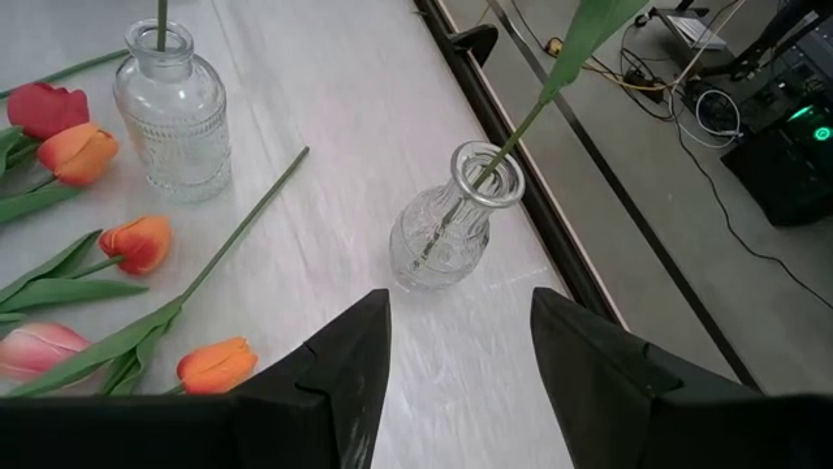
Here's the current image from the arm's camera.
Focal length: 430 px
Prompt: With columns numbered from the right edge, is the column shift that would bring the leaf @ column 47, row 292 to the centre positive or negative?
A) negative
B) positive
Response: A

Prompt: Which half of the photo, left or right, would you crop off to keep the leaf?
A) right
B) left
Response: A

